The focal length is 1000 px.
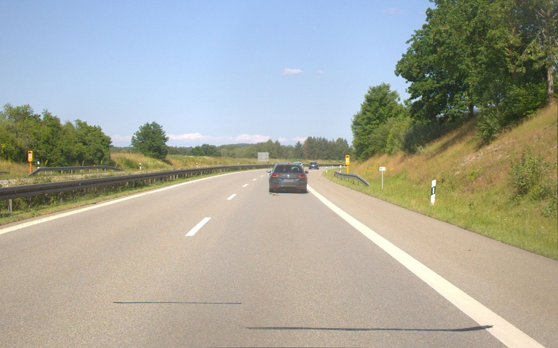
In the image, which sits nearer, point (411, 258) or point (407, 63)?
point (411, 258)

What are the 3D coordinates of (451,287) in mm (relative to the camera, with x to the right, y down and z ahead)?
(2162, 1446, 12371)

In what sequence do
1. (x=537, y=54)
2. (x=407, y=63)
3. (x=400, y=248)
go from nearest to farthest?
1. (x=400, y=248)
2. (x=537, y=54)
3. (x=407, y=63)

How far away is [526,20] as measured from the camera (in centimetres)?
5111

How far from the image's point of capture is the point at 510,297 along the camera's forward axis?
11.1 m

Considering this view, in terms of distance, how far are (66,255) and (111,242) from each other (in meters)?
2.47

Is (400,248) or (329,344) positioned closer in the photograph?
(329,344)

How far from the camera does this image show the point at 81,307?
9916 millimetres

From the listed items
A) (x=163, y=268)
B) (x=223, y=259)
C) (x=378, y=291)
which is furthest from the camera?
(x=223, y=259)

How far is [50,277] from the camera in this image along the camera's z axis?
39.6ft

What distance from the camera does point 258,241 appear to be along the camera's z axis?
18.1 m

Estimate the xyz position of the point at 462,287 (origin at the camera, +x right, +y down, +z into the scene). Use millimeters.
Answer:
(2219, 1400, 11939)

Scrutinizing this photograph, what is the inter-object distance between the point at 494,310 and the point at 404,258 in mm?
5235

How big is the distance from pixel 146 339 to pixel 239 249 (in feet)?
26.5

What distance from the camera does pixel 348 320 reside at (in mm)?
9308

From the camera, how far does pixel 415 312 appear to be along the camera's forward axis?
32.5 ft

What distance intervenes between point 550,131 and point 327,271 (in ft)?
108

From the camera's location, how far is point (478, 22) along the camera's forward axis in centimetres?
6130

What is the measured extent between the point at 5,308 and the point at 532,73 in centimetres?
4799

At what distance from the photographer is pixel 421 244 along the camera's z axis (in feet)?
59.3

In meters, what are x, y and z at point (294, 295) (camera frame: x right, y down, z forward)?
(0.19, 1.38, 11.01)

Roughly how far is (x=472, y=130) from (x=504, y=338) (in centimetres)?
6153

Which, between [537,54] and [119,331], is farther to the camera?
[537,54]
